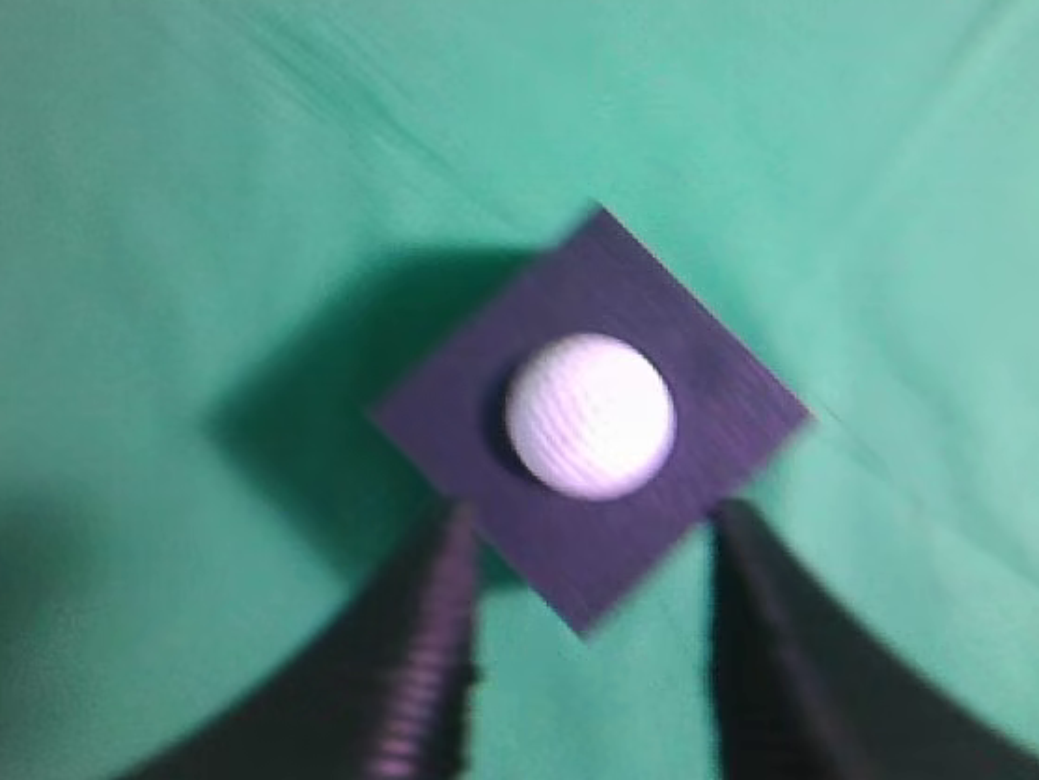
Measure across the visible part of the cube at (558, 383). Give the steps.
Real size ~ 7.8 cm
Opposite edges: (484, 306), (694, 524)
Size in pixels = sqrt((694 - 484)**2 + (524 - 306)**2) = 303 px
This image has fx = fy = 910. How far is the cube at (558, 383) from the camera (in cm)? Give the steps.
Distance from the camera = focal length * real size / size in pixels = 910 * 7.8 / 303 = 23.4 cm
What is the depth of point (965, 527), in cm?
31.9
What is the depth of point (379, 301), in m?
0.329
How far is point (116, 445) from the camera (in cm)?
32.7
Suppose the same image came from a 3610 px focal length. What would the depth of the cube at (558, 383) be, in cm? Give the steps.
Distance from the camera = focal length * real size / size in pixels = 3610 * 7.8 / 303 = 92.9 cm
